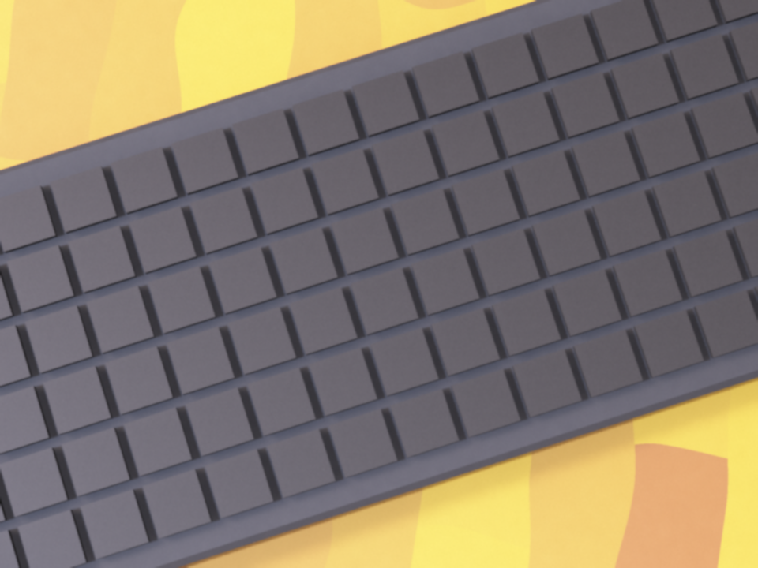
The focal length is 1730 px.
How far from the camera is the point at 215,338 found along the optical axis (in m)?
0.510

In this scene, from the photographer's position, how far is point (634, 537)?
519 mm

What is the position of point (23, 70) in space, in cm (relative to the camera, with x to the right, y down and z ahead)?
(-11.1, -6.7, 53.9)

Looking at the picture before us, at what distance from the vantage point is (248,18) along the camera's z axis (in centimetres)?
54.1

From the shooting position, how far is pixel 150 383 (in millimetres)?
508

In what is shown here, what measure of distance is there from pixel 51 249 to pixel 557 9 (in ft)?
0.555

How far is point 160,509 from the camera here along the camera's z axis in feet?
1.652

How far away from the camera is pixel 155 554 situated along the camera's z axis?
50.5cm

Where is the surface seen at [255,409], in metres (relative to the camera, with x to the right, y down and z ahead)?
(-0.036, 0.037, 0.507)

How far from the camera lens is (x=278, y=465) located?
50.5 cm

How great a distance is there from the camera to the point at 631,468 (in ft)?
1.712

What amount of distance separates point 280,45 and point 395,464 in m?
0.136

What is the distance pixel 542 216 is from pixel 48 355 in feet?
0.500

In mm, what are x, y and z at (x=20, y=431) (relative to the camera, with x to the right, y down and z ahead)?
(-105, 43, 507)

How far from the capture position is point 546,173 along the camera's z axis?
51.7cm

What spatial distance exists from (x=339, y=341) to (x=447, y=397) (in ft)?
0.117

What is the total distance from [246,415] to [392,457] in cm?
4.5

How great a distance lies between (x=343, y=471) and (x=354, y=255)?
6.4 cm
